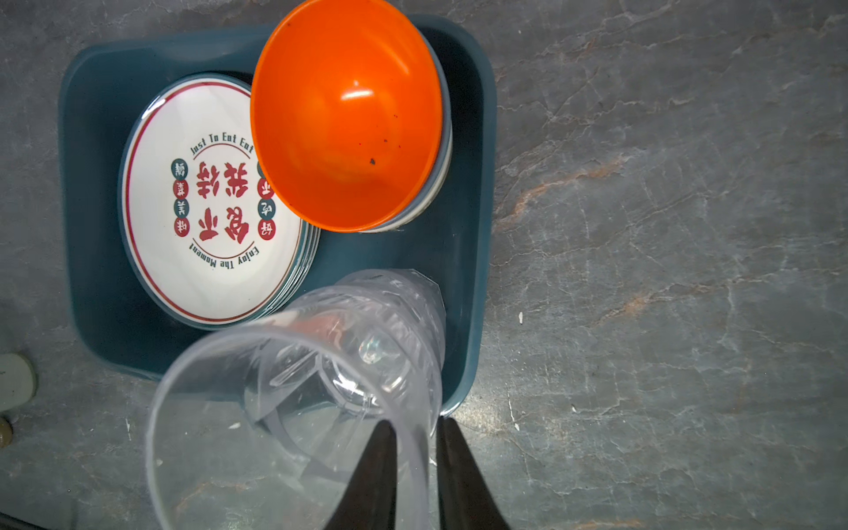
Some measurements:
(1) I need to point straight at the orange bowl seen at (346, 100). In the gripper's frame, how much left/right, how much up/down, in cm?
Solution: Go 4.0 cm left and 8.9 cm up.
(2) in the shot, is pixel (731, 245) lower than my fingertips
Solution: No.
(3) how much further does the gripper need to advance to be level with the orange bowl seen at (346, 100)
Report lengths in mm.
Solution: Around 145 mm forward.
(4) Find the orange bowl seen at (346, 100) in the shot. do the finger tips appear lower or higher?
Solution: In the shot, the finger tips appear lower than the orange bowl seen at (346, 100).
